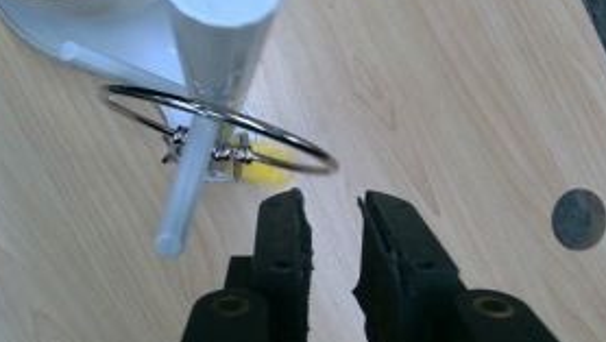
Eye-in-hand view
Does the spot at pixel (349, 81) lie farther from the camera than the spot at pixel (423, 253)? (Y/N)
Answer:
Y.
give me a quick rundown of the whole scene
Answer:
A dark two-fingered gripper is over a light wood-grain surface with its jaws slightly apart. Ahead of it is a pale stand-like object with rods sticking out, with a shiny metal ring and something yellow next to it. There's also a round hole in the surface on the right.
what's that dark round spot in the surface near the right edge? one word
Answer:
hole
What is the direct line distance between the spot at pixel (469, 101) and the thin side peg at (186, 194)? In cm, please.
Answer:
I'd say 29.4 cm.
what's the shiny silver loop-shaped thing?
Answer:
a thin metal ring
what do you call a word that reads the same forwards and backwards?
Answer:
It's called a palindrome.
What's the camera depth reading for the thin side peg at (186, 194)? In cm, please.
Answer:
The depth is 11.6 cm.
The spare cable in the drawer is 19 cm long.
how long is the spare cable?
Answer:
19 cm
